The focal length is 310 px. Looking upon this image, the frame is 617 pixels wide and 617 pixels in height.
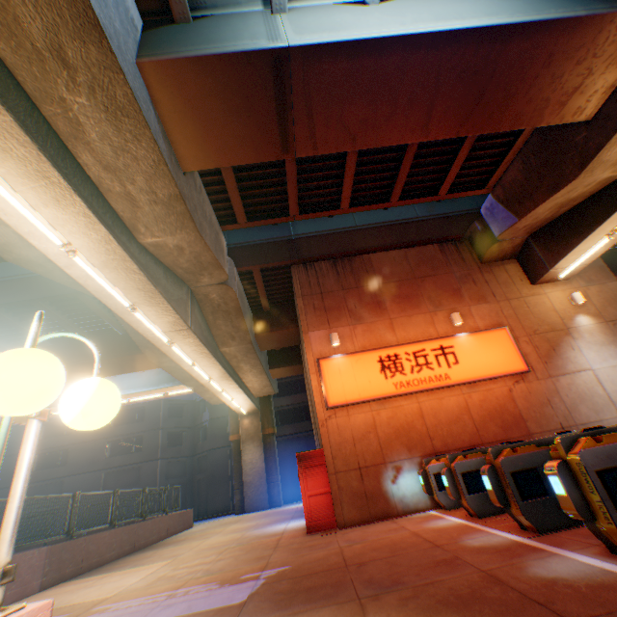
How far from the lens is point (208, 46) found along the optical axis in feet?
17.1

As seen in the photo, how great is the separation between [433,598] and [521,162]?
36.7ft

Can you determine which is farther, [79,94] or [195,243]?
[195,243]

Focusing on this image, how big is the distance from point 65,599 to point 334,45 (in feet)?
39.1

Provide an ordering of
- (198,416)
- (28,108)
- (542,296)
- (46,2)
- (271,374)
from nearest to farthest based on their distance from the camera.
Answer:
(46,2) → (28,108) → (542,296) → (271,374) → (198,416)

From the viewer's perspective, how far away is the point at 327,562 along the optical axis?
17.4 ft

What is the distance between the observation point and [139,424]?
33094 mm

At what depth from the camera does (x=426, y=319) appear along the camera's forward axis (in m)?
11.2

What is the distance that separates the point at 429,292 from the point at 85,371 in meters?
16.3

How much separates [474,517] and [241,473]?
1808 centimetres

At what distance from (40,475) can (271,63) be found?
42300mm

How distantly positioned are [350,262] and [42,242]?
9437 mm

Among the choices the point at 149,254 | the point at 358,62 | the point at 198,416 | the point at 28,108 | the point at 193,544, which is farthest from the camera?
the point at 198,416

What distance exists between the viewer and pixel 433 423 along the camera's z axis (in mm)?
9500

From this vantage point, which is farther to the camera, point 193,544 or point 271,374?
point 271,374

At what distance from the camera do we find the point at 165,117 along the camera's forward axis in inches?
229

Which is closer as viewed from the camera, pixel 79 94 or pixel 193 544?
pixel 79 94

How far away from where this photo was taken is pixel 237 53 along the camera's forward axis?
5156 millimetres

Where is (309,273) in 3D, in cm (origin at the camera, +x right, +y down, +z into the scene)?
(6, -140, 1225)

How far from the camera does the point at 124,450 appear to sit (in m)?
32.6

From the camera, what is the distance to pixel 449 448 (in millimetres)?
9164

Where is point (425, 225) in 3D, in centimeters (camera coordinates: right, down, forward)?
(511, -363, 1345)

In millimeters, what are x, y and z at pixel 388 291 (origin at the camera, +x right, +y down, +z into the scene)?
(3074, -644, 11781)
